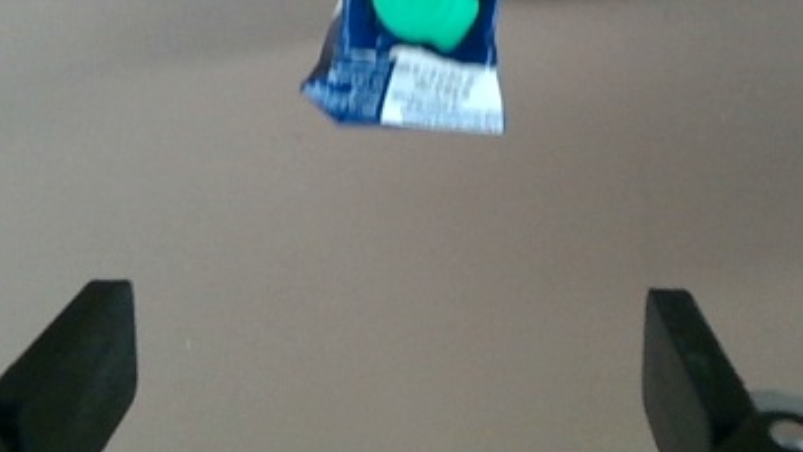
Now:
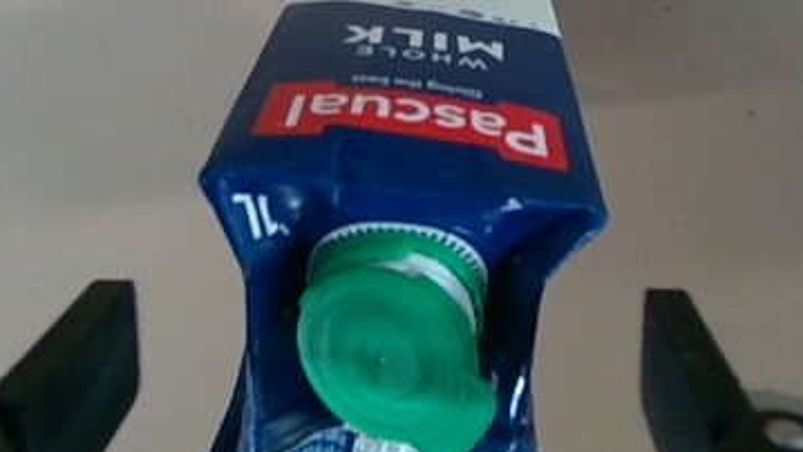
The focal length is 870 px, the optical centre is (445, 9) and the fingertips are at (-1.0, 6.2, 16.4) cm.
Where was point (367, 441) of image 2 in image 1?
[403, 61]
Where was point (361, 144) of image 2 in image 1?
out of view
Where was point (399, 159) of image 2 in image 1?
out of view
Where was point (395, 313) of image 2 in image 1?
out of view
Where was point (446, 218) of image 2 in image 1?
out of view
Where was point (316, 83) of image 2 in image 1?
out of view
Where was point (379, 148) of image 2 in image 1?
out of view
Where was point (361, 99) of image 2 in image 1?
out of view
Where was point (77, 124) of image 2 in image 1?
out of view
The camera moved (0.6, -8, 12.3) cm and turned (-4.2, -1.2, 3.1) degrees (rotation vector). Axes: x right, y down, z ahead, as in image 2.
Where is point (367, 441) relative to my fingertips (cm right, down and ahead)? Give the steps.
Same point in image 1: (403, 61)
Lens distortion: small
Corrected for the turn = (403, 61) rotated by (4.2, 1.2, -3.1) degrees = (422, -1)
Disparity in y = -1 − 441 = -442 px
Pixels from centre = -1 − 9 = -10 px
Depth = (focal length × move down − pixels from centre × move ahead) ÷ disparity = (870 × (-8) − (-10) × 12.3) ÷ (-442) = (-6960 − (-123)) ÷ (-442) = -6837 ÷ (-442) = 15.5 cm
Right of the camera = (x − centre x) × depth ÷ focal length = (367 − 445) × 15.5 ÷ 870 = -1.4 cm
Down from the camera = (y − centre y) × depth ÷ focal length = (441 − 9) × 15.5 ÷ 870 = 7.7 cm
From the fingertips = (right, down, depth) − fingertips = (-1.4, 7.7, 15.5) − (-1.0, 6.2, 16.4) = (-0.4, 1.5, -0.9) cm
Would closing now pinch that exact spot? maybe
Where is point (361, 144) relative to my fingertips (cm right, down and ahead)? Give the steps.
Same point in image 1: out of view, so can't triangulate
Estimated depth ≈ 15.3 cm
Right of the camera = (x − centre x) × depth ÷ focal length = (361 − 445) × 15.3 ÷ 870 = -1.5 cm
Down from the camera = (y − centre y) × depth ÷ focal length = (144 − 9) × 15.3 ÷ 870 = 2.4 cm
From the fingertips = (right, down, depth) − fingertips = (-1.5, 2.4, 15.3) − (-1.0, 6.2, 16.4) = (-0.5, -3.8, -1.1) cm
Would closing now pinch that exact spot? no
